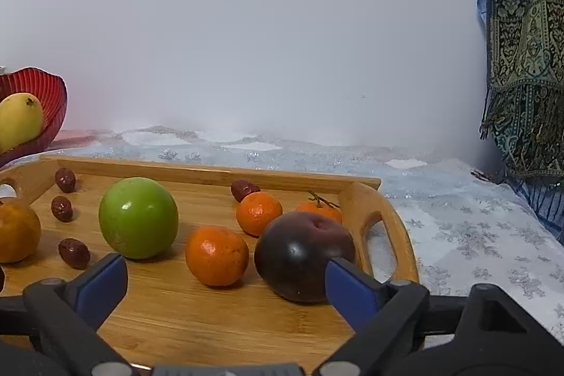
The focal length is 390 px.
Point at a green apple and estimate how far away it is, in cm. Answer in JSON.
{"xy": [137, 211], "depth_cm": 25.6}
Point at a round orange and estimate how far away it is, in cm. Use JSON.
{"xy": [216, 251], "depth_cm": 23.7}
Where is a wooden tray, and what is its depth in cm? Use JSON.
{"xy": [172, 320], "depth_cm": 22.1}
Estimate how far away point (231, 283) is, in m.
0.243
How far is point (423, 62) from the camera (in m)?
0.593
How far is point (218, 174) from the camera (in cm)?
39.3
